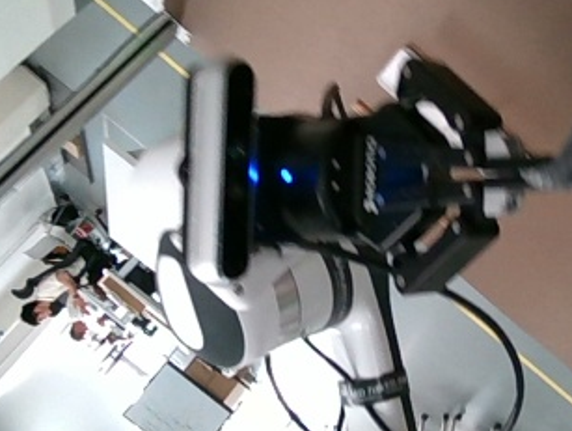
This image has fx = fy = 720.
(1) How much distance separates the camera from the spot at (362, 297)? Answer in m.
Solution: It's roughly 0.626 metres from the lens.
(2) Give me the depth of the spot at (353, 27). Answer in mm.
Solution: The camera is 1003 millimetres from the spot at (353, 27).
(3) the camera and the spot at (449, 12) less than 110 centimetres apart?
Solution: yes
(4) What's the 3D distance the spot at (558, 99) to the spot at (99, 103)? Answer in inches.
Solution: Looks like 30.6 inches.
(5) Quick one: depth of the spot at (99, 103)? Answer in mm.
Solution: I'd say 1274 millimetres.
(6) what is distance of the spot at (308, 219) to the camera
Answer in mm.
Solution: Somewhere near 402 millimetres.
